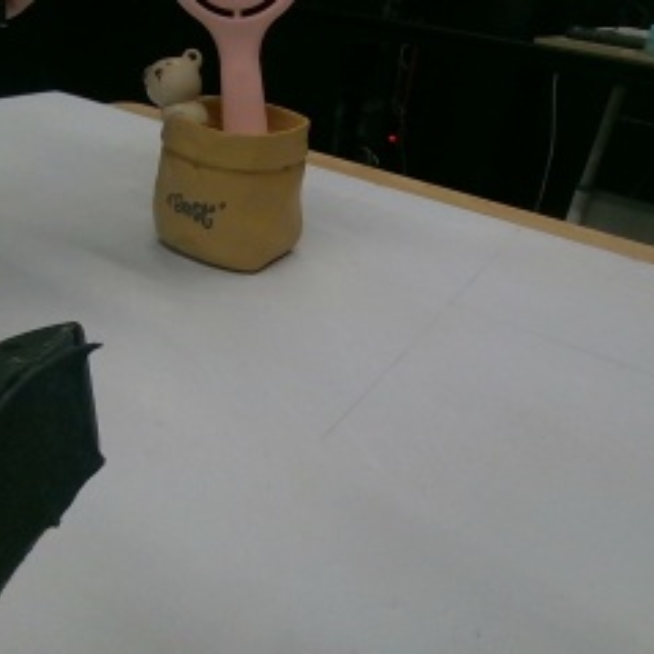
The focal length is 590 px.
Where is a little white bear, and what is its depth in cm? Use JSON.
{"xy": [173, 80], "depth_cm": 28.8}
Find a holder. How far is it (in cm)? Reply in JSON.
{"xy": [230, 192], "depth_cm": 29.9}
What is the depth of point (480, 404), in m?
0.247
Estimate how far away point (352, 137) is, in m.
1.930
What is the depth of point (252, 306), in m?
0.296
